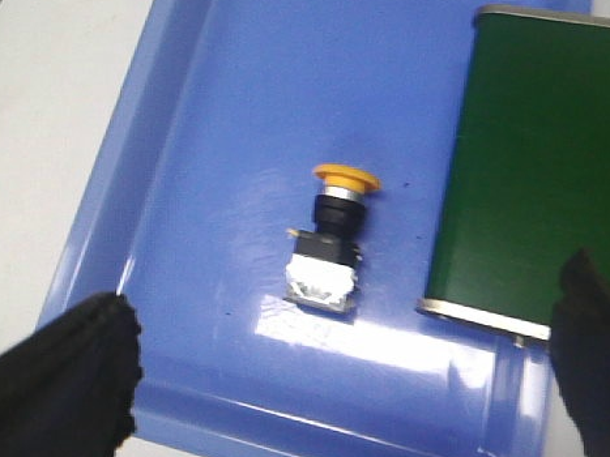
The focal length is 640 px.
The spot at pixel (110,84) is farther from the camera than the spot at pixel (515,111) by 128 mm.
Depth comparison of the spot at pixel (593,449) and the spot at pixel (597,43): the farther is the spot at pixel (597,43).
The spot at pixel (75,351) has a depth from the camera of 96 mm.
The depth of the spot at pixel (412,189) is 369 mm.
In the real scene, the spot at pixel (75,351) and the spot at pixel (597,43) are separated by 290 mm, point to point.
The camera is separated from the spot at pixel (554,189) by 287 mm.
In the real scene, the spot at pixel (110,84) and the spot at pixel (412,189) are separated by 212 mm, point to point.
